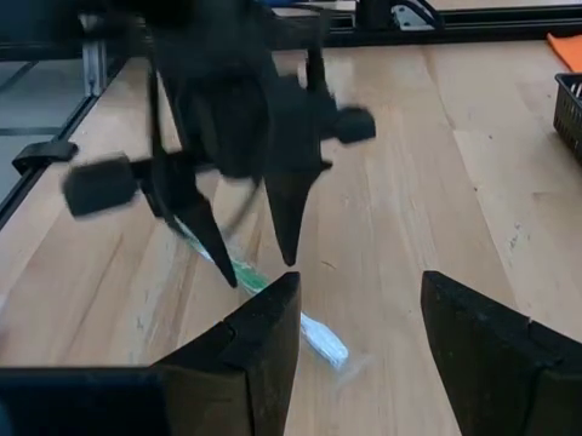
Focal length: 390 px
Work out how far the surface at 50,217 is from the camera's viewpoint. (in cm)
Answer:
I'd estimate 36.7 cm.
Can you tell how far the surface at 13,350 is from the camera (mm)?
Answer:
279 mm from the camera.
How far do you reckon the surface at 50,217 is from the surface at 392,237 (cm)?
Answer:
About 30.3 cm.
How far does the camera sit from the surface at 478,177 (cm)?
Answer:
It's 34.9 cm away.
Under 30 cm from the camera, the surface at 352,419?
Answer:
Yes.
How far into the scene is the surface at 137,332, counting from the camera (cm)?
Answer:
It's about 27.8 cm away.
